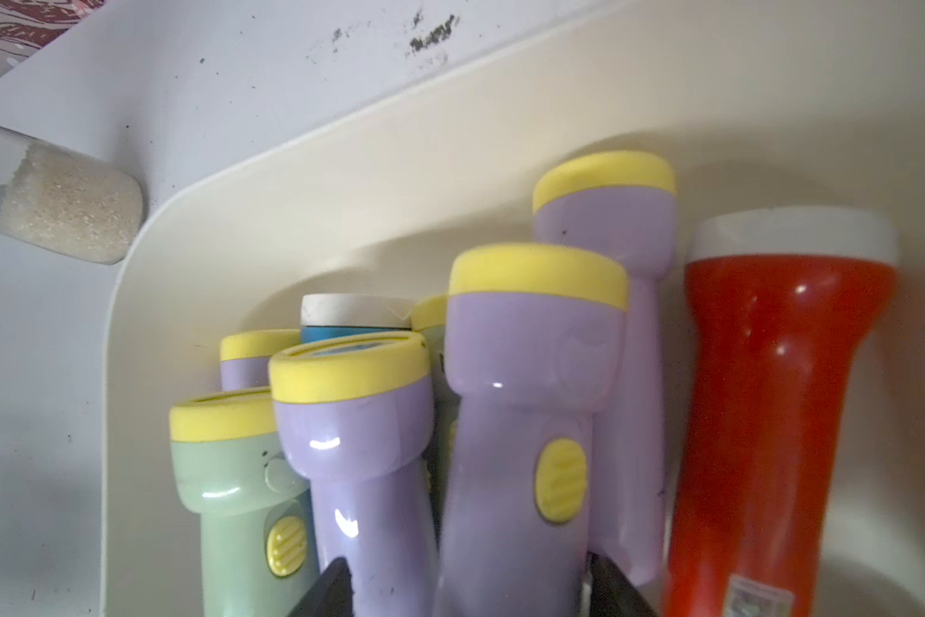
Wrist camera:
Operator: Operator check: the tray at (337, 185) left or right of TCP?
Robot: Pretty sure it's left.
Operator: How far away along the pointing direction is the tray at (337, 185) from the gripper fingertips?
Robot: 87 millimeters ahead.
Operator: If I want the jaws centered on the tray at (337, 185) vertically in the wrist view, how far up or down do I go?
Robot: Move 74 millimeters up.
